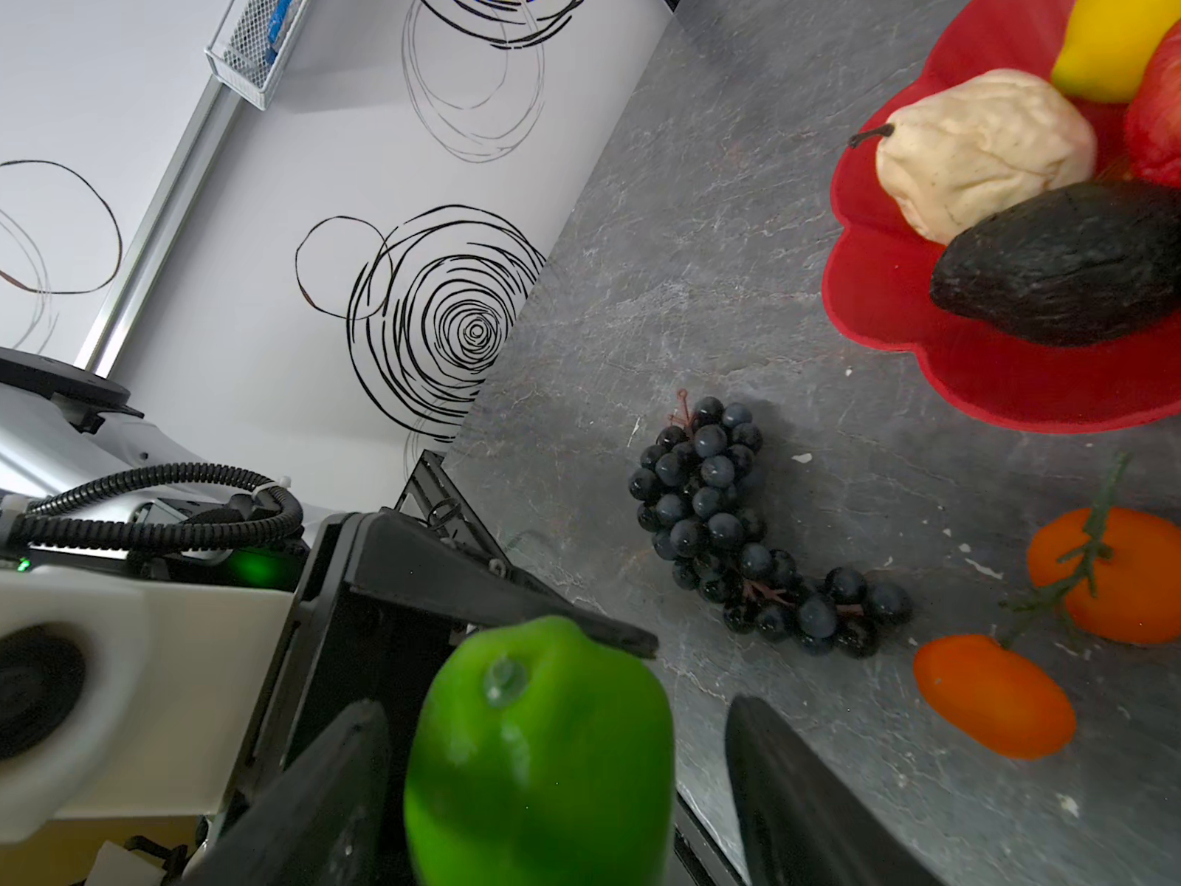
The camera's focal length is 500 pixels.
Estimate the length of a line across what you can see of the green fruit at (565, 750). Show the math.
Real span ≈ 4.5 cm
Endpoints: (412, 750), (674, 750)
Span in pixels = 674 - 412 = 262 px
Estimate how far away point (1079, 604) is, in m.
0.167
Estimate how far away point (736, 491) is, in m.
0.283
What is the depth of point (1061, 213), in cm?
18.8
